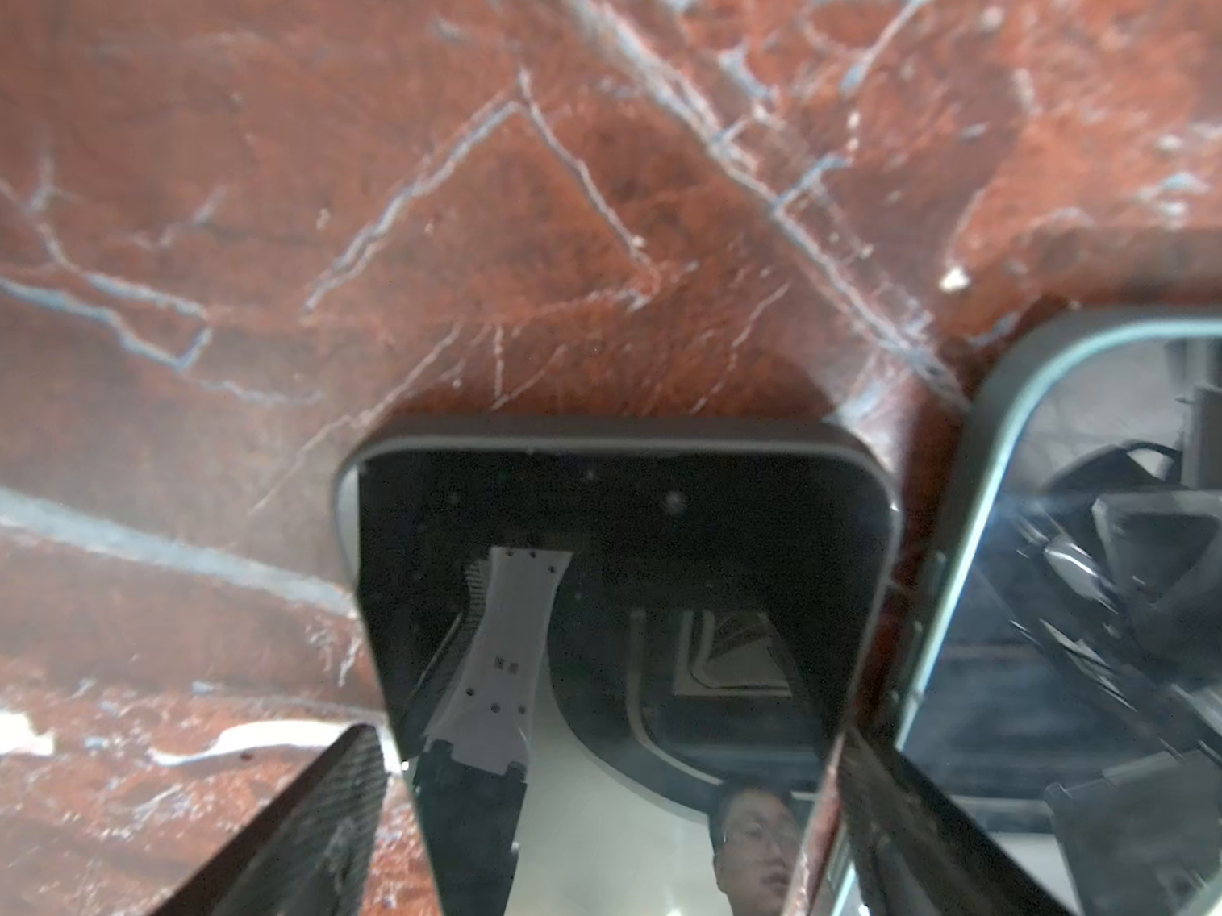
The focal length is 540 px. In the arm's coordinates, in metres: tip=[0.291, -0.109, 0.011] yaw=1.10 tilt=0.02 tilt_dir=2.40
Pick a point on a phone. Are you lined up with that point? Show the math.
Phone: at (621, 604)
Where the gripper would land: (607, 762)
Gap right in the picture ≈ 0.002 m
Gap up in the picture ≈ 0.034 m
Picture right, in the arm's axes = (cos(yaw), sin(yaw)) = (cos(1.10), sin(1.10)) = (0.454, 0.891)
Picture up, in the arm's axes = (-sin(yaw), cos(yaw)) = (-0.891, 0.454)
Move = gap right · picture right + gap up · picture up = 0.002 · (0.454, 0.891) + 0.034 · (-0.891, 0.454) = (-0.029, 0.017) m
New position = tip + move = (0.291, -0.109) + (-0.029, 0.017) = (0.262, -0.092) m
Distance to move = √((-0.029)² + 0.017²) = 0.034 m
Lined up (within 0.02 m)? 0.034 ≥ 0.02, so no
